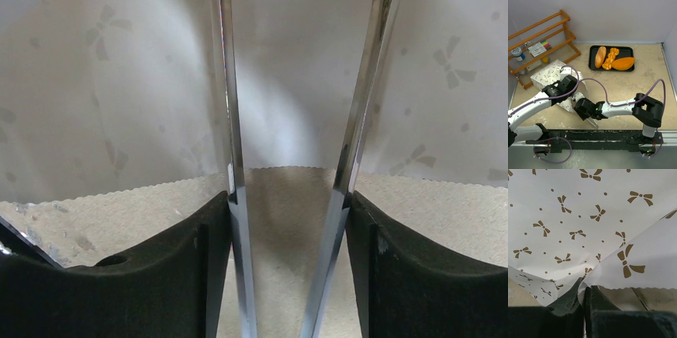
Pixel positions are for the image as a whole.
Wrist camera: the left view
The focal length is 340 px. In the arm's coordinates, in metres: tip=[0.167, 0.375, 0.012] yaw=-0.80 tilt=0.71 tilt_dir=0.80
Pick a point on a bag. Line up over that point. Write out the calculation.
Bag: at (462, 83)
Going straight down, the gripper lands at: (289, 192)
Gap right in the picture: about 0.067 m
Gap up in the picture: about 0.048 m
Picture right, in the arm's axes = (cos(yaw), sin(yaw)) = (cos(-0.80), sin(-0.80)) = (0.697, -0.717)
Picture up, in the arm's axes = (-sin(yaw), cos(yaw)) = (0.717, 0.697)
Move = gap right * picture right + gap up * picture up = 0.067 * (0.697, -0.717) + 0.048 * (0.717, 0.697) = (0.081, -0.015) m
Target = tip + move = (0.167, 0.375) + (0.081, -0.015) = (0.248, 0.360) m
Length of the move = sqrt(0.081^2 + (-0.015)^2) = 0.082 m
Lined up to begin with (within 0.02 m)? 0.082 >= 0.02, so no
